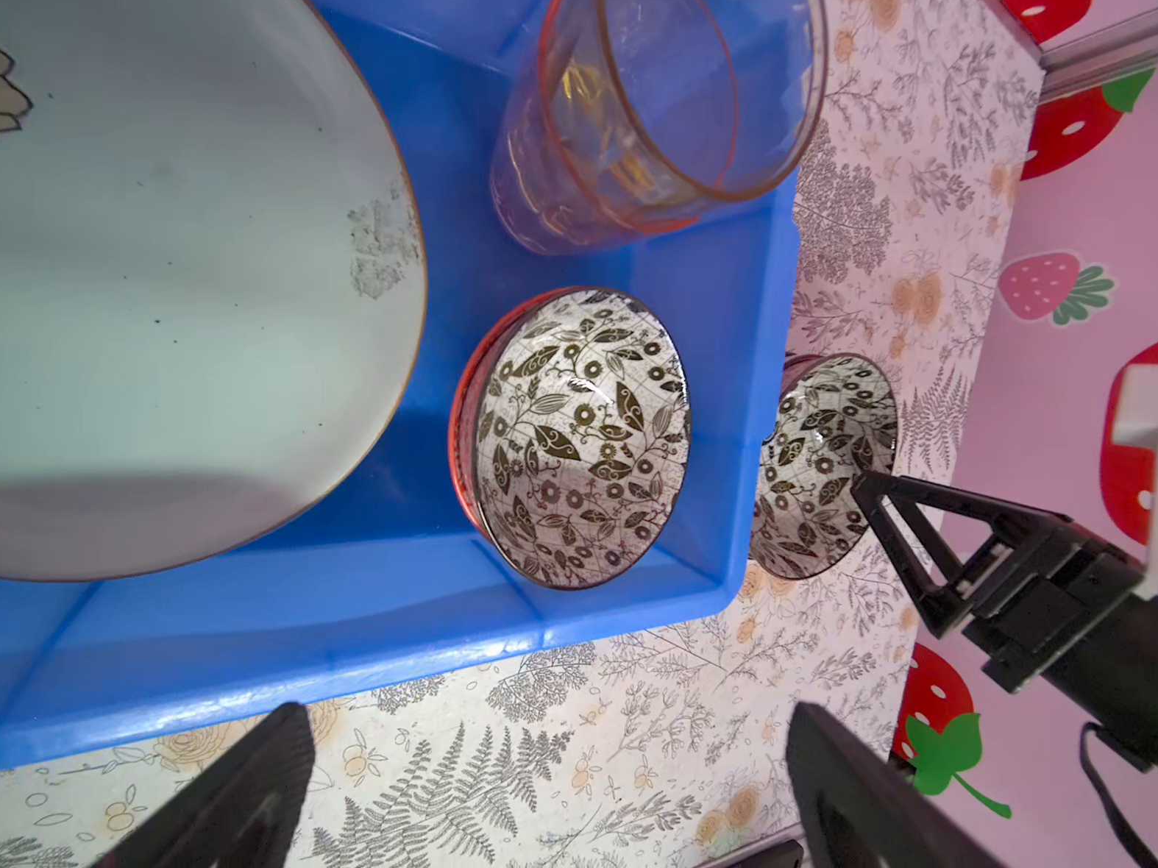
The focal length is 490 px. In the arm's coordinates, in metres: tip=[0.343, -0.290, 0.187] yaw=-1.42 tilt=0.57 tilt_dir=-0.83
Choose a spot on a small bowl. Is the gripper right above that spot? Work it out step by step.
Small bowl: pixel (581, 436)
Where the gripper would land: (381, 508)
Error right in the picture ≈ 0.094 m
Error up in the picture ≈ 0.030 m
Picture right, in the arm's axes = (cos(yaw), sin(yaw)) = (cos(-1.42), sin(-1.42)) = (0.150, -0.989)
Picture up, in the arm's axes = (-sin(yaw), cos(yaw)) = (0.989, 0.150)
Move = error right × picture right + error up × picture up = 0.094 × (0.150, -0.989) + 0.030 × (0.989, 0.150) = (0.044, -0.088) m
New position = tip + move = (0.343, -0.290) + (0.044, -0.088) = (0.387, -0.378) m
Length of the move = √(0.044² + (-0.088)²) = 0.098 m
Lined up (within 0.02 m)? 0.098 ≥ 0.02, so no
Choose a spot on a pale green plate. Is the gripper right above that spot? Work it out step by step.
Pale green plate: pixel (134, 329)
Where the gripper would land: (381, 508)
Error right in the picture ≈ -0.081 m
Error up in the picture ≈ 0.076 m
Picture right, in the arm's axes = (cos(yaw), sin(yaw)) = (cos(-1.42), sin(-1.42)) = (0.150, -0.989)
Picture up, in the arm's axes = (-sin(yaw), cos(yaw)) = (0.989, 0.150)
Move = error right × picture right + error up × picture up = -0.081 × (0.150, -0.989) + 0.076 × (0.989, 0.150) = (0.063, 0.092) m
New position = tip + move = (0.343, -0.290) + (0.063, 0.092) = (0.406, -0.198) m
Length of the move = √(0.063² + 0.092²) = 0.112 m
Lined up (within 0.02 m)? 0.112 ≥ 0.02, so no
